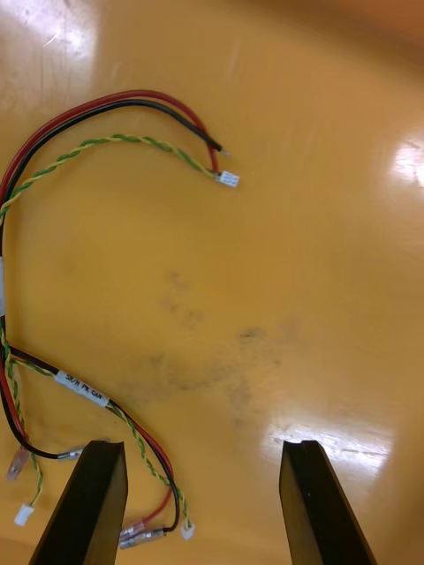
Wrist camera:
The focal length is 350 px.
**Question:** How far apart are the spot at (95, 273) and the spot at (411, 450) in real space, point to point?
**Answer:** 156 millimetres.

**Question:** What distance separates the spot at (396, 361) from the camera?
**Answer:** 140 millimetres.

**Question:** Tell which is farther away: the spot at (375, 251) or the spot at (411, 450).
**Answer:** The spot at (411, 450).

**Question:** If I'm looking through this camera, how far away is the spot at (32, 353)?
**Answer:** 142 millimetres.

**Question:** In this picture, how far from the camera is the spot at (215, 418)?
**Answer:** 150 millimetres.

**Question:** Distance of the spot at (95, 273) from the lens?
**Answer:** 130 millimetres.

**Question:** In this picture, how far from the camera is the spot at (221, 192)?
**Answer:** 120 millimetres.

